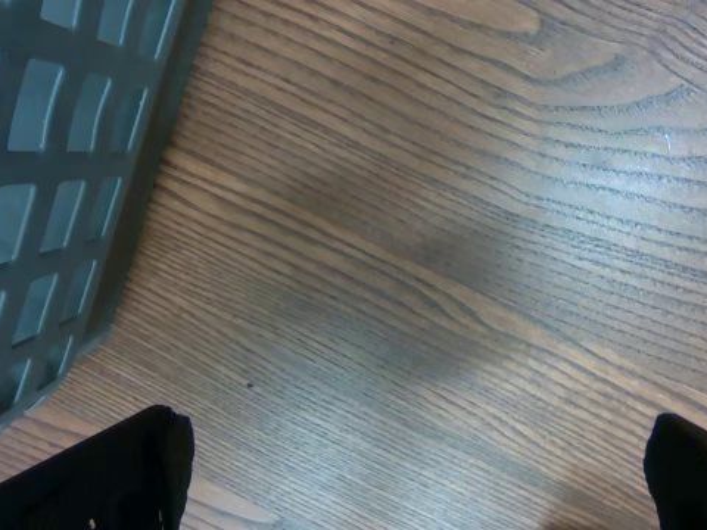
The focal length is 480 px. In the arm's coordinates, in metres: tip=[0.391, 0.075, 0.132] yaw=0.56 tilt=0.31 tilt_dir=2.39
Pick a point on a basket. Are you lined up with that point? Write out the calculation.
Basket: at (30, 193)
Where the gripper would land: (435, 293)
Error right in the picture ≈ -0.119 m
Error up in the picture ≈ 0.047 m
Picture right, in the arm's axes = (cos(yaw), sin(yaw)) = (cos(0.56), sin(0.56)) = (0.847, 0.531)
Picture up, in the arm's axes = (-sin(yaw), cos(yaw)) = (-0.531, 0.847)
Move = error right · picture right + error up · picture up = -0.119 · (0.847, 0.531) + 0.047 · (-0.531, 0.847) = (-0.126, -0.023) m
Target = tip + move = (0.391, 0.075) + (-0.126, -0.023) = (0.265, 0.052) m
Distance to move = √((-0.126)² + (-0.023)²) = 0.128 m
Lined up (within 0.02 m)? 0.128 ≥ 0.02, so no
